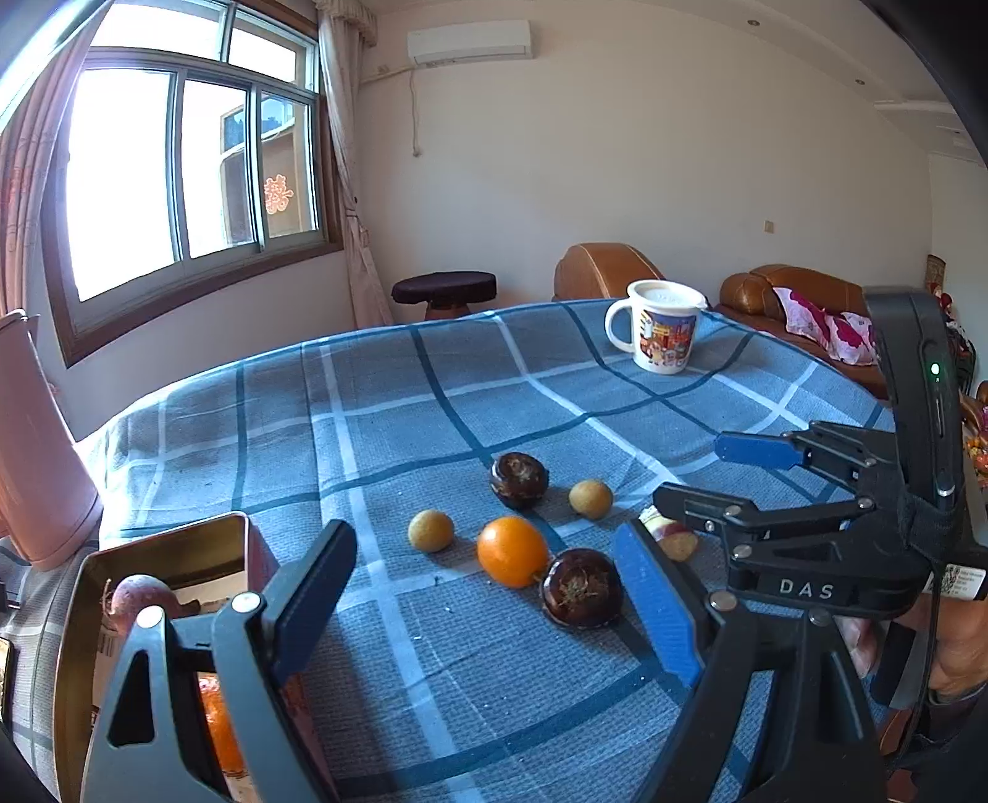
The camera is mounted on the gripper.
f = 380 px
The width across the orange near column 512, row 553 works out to 3.5 centimetres.
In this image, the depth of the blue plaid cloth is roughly 14.2 centimetres.
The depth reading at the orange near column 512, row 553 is 18.5 centimetres.
